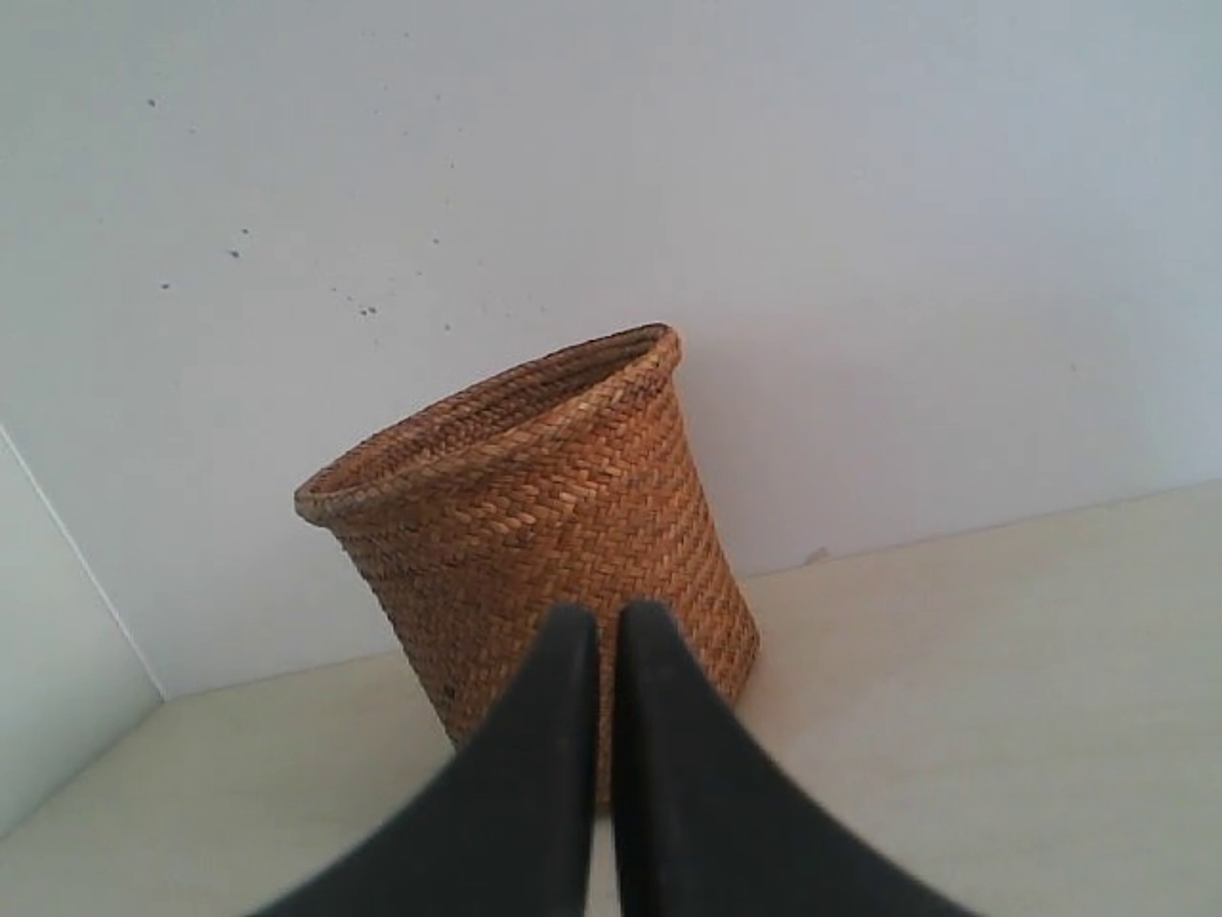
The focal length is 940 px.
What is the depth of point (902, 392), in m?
0.686
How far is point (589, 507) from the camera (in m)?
0.516
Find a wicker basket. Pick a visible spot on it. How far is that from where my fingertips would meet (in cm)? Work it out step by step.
Where the fingertips would meet: at (603, 669), depth ≈ 12.0 cm
Wicker basket: at (541, 488), depth ≈ 50.0 cm
Forward = object depth − fingertip depth = 50.0 − 12.0 = 38.0 cm
Right of the fingertips ≈ -3.5 cm
Down from the fingertips ≈ 0.5 cm
Distance = √(forward² + right² + down²) = √(38.0² + (-3.5)² + 0.5²) = 38.2 cm
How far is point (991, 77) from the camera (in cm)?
59.1
